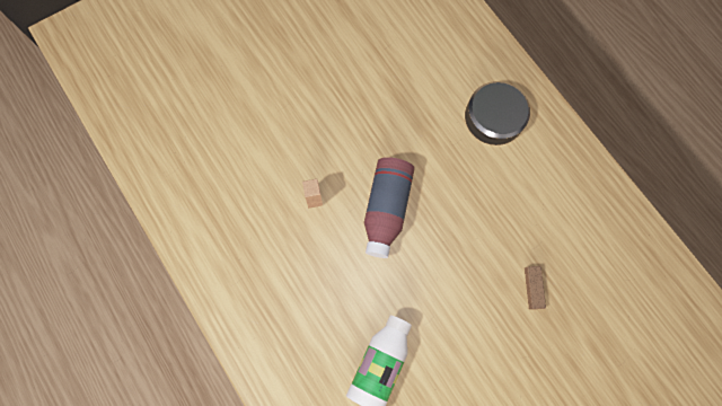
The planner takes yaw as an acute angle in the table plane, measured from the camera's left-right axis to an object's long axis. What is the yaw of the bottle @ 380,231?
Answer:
78 degrees.
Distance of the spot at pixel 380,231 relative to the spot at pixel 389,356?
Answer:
0.151 m.
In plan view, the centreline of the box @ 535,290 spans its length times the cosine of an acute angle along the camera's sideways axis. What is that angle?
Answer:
88 degrees.
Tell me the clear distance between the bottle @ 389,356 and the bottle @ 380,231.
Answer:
0.072 m.
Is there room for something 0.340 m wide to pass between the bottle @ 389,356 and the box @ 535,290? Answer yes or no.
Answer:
No.
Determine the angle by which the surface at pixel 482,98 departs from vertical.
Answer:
89 degrees.
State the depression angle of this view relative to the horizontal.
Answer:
75 degrees.
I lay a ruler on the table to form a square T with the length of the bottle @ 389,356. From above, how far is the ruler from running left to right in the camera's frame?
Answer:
21 degrees.
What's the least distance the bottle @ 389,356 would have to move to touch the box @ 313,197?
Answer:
0.170 m.
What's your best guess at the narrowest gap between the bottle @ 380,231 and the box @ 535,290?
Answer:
0.170 m.
